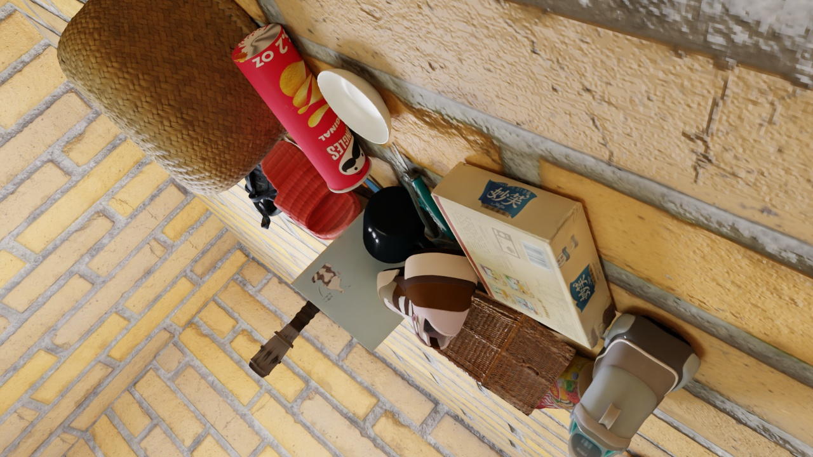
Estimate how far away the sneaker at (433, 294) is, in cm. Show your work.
Edge pixels: (376, 283), (477, 283)
Real size across the line of sight ≈ 14.3 cm
Apparent size = 477 - 376 = 101 px
Focal length ≈ 580 px
Distance from the camera = focal length * real size / apparent size = 580 * 14.3 / 101 = 82.1 cm
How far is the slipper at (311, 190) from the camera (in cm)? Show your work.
Edge pixels: (263, 159), (347, 227)
Real size across the line of sight ≈ 17.5 cm
Apparent size = sqrt((347 - 263)^2 + (227 - 159)^2) = 108 px
Distance from the camera = focal length * real size / apparent size = 580 * 17.5 / 108 = 94.0 cm
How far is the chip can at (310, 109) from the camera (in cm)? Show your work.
Edge pixels: (250, 32), (354, 188)
Real size across the line of sight ≈ 23.5 cm
Apparent size = sqrt((354 - 250)^2 + (188 - 32)^2) = 187 px
Distance from the camera = focal length * real size / apparent size = 580 * 23.5 / 187 = 72.9 cm
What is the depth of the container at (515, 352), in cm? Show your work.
Edge pixels: (472, 299), (568, 364)
Real size across the line of sight ≈ 17.0 cm
Apparent size = sqrt((568 - 472)^2 + (364 - 299)^2) = 116 px
Distance from the camera = focal length * real size / apparent size = 580 * 17.0 / 116 = 85.0 cm
